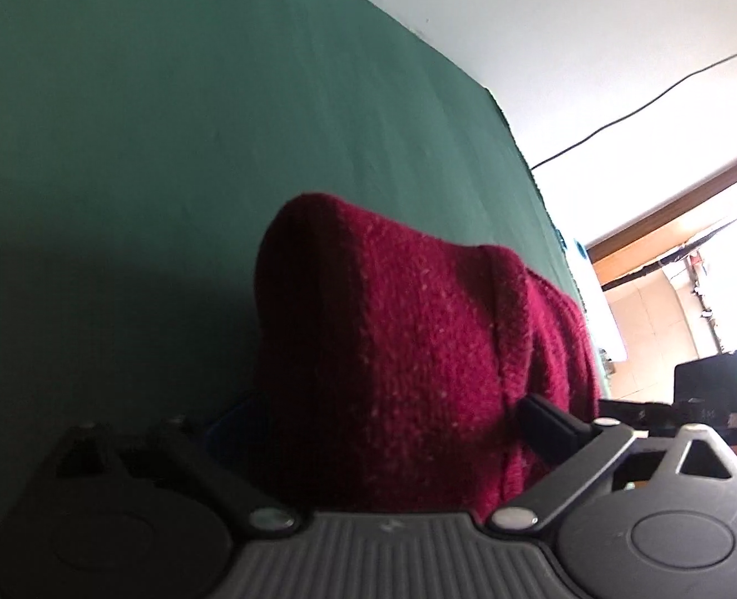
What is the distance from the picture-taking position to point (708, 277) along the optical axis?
1621mm

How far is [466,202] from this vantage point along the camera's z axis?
1.427ft

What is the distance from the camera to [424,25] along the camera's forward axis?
23.01 inches

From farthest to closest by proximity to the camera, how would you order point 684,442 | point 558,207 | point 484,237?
point 558,207 → point 484,237 → point 684,442

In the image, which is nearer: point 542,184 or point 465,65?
point 465,65

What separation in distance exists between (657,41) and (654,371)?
1.959 meters

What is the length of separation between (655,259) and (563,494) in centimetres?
173.0

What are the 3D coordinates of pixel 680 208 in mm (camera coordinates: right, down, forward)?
(1063, -313, 1100)

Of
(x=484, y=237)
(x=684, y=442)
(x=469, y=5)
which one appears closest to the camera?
(x=684, y=442)

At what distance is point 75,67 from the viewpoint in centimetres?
17.5

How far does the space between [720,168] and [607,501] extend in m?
1.544

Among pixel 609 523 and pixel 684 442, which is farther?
pixel 684 442

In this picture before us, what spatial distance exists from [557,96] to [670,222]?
2.545 ft

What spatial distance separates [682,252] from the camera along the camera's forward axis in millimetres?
1307

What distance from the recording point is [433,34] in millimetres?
604

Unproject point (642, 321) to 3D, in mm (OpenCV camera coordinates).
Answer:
(1558, 129, 1991)

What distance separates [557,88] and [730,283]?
5.600 feet

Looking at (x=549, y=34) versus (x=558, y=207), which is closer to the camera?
(x=549, y=34)

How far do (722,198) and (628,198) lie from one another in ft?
1.408

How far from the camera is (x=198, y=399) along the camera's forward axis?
16.3 cm

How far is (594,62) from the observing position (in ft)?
2.158

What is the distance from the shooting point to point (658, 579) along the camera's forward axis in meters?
0.039

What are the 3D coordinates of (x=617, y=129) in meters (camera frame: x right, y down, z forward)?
(0.613, -0.425, 0.834)
